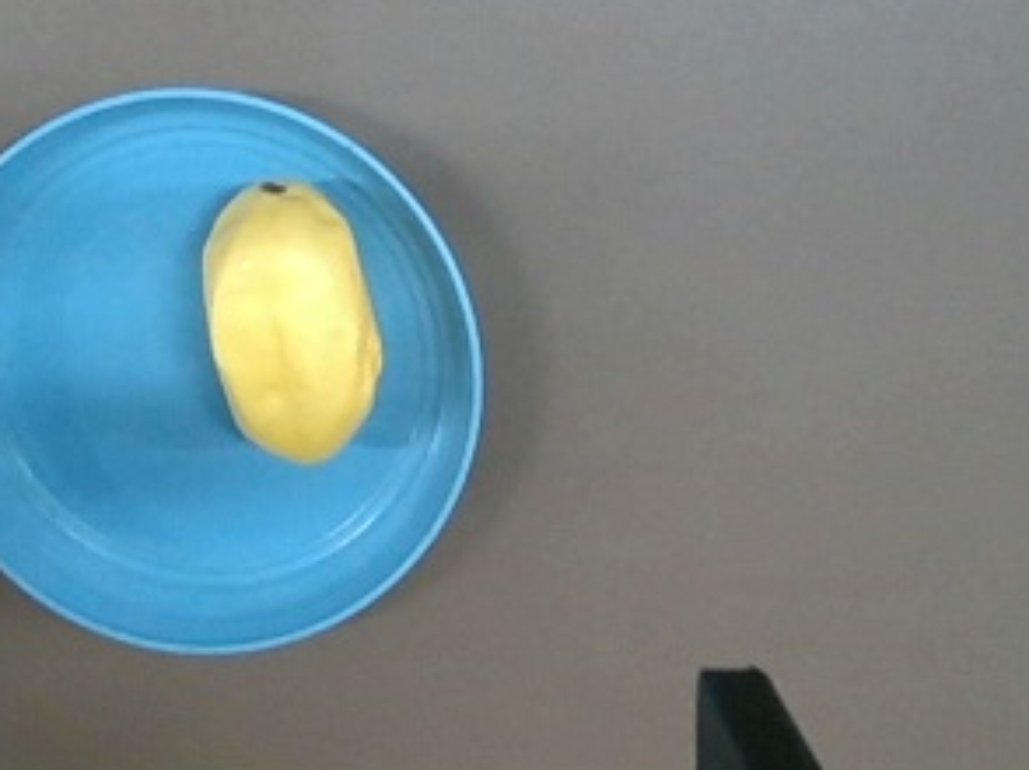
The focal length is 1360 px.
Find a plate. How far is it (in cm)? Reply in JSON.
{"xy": [89, 456], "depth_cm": 48.8}
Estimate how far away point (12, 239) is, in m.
0.47
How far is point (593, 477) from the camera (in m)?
0.48
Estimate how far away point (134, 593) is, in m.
0.48
